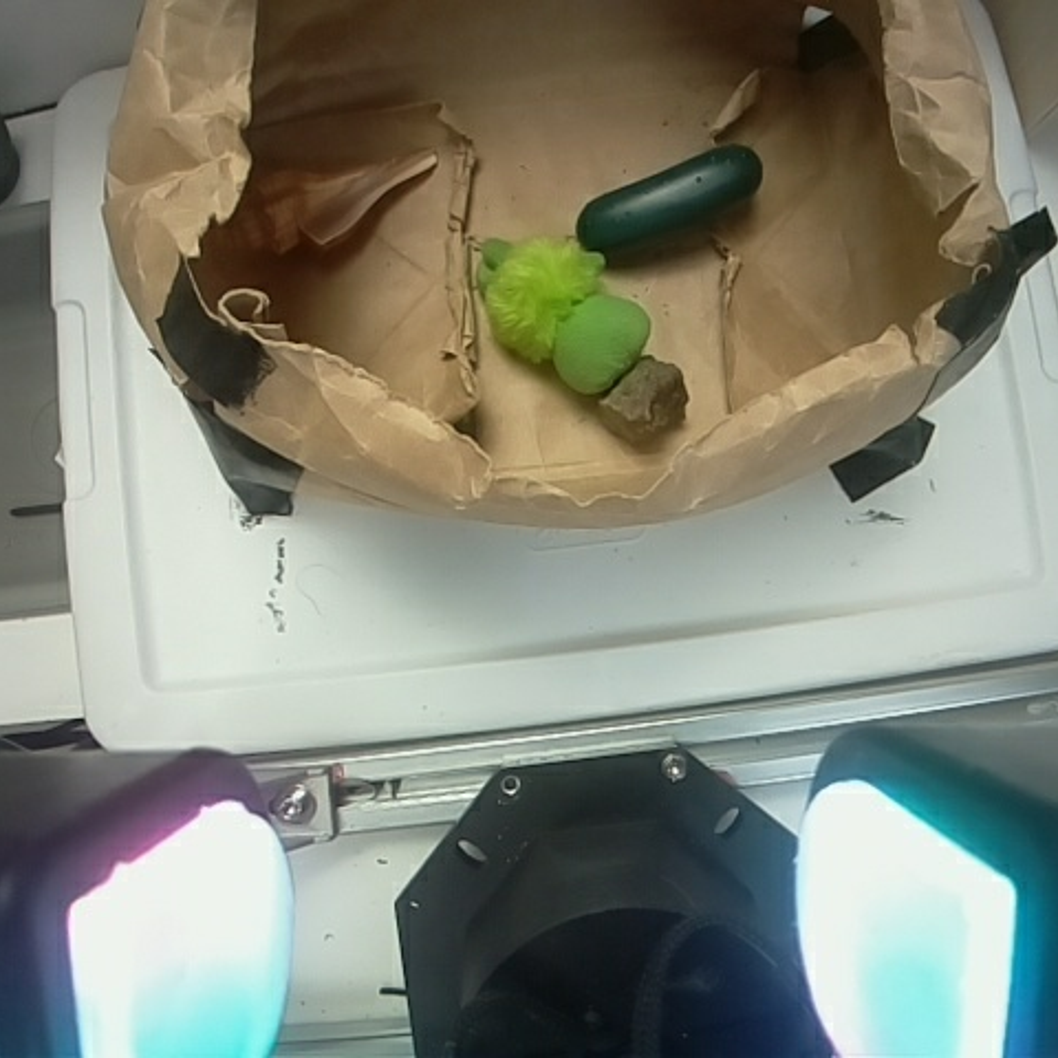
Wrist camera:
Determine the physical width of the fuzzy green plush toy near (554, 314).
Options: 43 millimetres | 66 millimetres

43 millimetres

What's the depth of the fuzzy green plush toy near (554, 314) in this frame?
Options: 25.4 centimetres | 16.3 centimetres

25.4 centimetres

